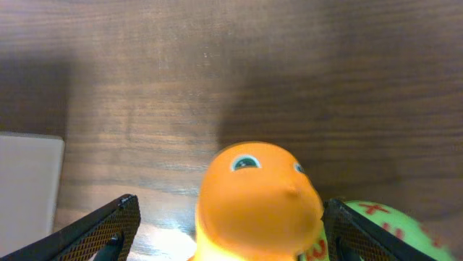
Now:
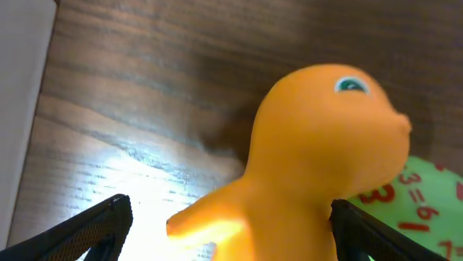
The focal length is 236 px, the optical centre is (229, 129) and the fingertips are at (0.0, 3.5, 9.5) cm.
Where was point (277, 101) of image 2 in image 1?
[205, 184]
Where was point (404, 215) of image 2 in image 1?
out of view
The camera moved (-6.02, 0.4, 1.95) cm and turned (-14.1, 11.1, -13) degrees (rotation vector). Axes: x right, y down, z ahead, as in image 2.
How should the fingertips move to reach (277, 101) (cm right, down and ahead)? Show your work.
Match in image 1: (205, 184)
Lens distortion: small
With the camera's turn undone = (205, 184) rotated by (14.1, -11.1, 13) degrees = (153, 114)
Parallax in x = 153 - 277 = -124 px
Pixels from centre = 153 - 229 = -76 px
Depth = (focal length · move right - pixels from centre · move ahead) / parallax = (236 · (-6.02) - (-76) · 1.95) / (-124) = (-1420.72 - (-148.2)) / (-124) = -1272.52 / (-124) = 10.3 cm
Right of the camera = (x - centre x) · depth / focal length = (277 - 229) · 10.3 / 236 = 2.1 cm
Down from the camera = (y - centre y) · depth / focal length = (101 - 129) · 10.3 / 236 = -1.2 cm
From the fingertips = (right, down, depth) - fingertips = (2.1, -1.2, 10.3) - (0.0, 3.5, 9.5) = (2.1, -4.7, 0.8) cm
Between the fingers? no
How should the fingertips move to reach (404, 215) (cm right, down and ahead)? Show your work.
Match in image 1: out of view, so can't triangulate
Estimated depth ≈ 9.9 cm
Right of the camera ≈ 7.5 cm
Down from the camera ≈ 3.7 cm
From the fingertips = (right, down, depth) - fingertips = (7.5, 3.7, 9.9) - (0.0, 3.5, 9.5) = (7.5, 0.2, 0.4) cm
Between the fingers? no
